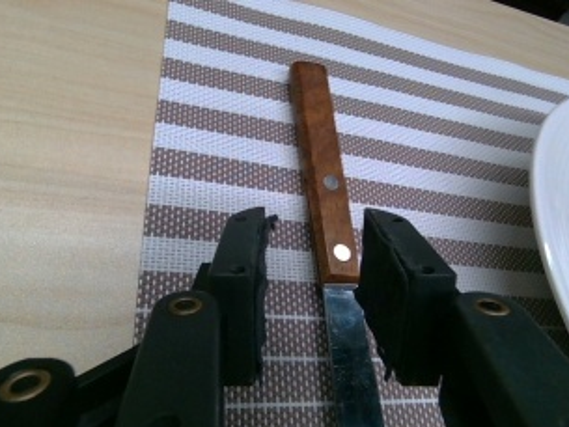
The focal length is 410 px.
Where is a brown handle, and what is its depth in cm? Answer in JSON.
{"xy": [316, 127], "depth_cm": 15.6}
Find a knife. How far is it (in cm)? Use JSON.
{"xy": [359, 418], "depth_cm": 11.5}
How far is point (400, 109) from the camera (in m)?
0.193
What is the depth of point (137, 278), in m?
0.120
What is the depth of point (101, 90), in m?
0.147
